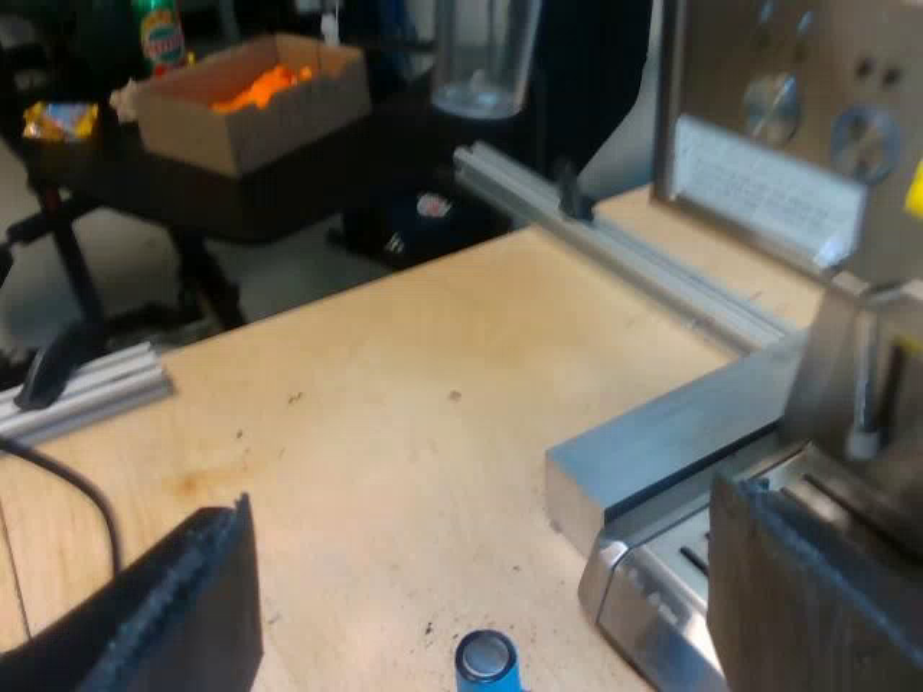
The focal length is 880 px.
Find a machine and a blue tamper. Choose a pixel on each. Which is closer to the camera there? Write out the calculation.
Machine: pixel (779, 130), depth ≈ 25.2 cm
Blue tamper: pixel (486, 661), depth ≈ 34.3 cm
Comparison: 25.2 < 34.3
Closer: machine
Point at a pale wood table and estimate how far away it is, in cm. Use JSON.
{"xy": [361, 375], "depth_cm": 60.5}
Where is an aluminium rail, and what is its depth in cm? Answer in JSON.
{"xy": [620, 245], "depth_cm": 67.4}
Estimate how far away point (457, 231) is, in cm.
179.2
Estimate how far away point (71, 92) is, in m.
1.293
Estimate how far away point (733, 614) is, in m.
0.109
